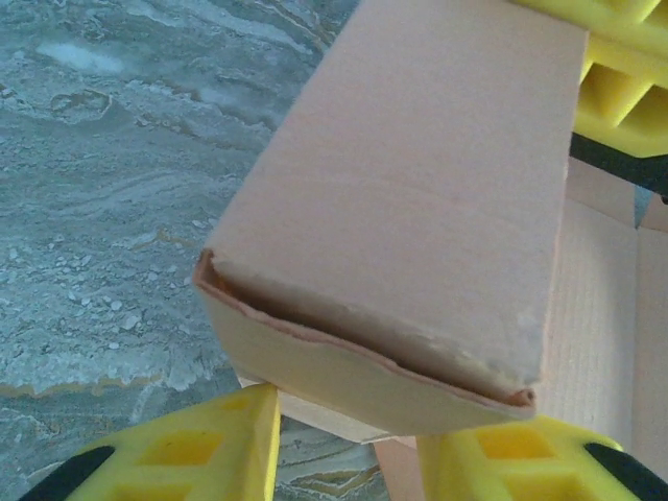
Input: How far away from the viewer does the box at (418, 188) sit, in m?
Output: 0.054
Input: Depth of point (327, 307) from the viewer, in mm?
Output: 48
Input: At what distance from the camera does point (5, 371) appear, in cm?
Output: 12.1
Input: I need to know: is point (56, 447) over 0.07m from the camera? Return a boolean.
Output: true
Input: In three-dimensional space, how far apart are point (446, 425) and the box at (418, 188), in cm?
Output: 3.6
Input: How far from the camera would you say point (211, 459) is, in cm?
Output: 6.1
